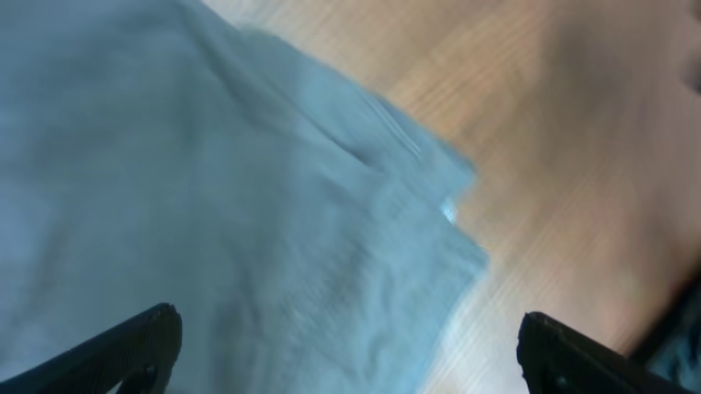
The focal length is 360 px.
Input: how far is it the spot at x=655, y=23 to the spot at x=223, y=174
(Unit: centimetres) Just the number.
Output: 39
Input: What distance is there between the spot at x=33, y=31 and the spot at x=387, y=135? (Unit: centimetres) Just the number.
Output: 21
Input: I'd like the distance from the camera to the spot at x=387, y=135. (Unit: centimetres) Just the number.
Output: 26
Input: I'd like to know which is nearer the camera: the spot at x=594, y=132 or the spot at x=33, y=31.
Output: spot at x=33, y=31
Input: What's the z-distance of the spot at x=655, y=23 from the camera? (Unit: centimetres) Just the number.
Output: 32
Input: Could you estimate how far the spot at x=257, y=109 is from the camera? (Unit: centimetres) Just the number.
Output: 23
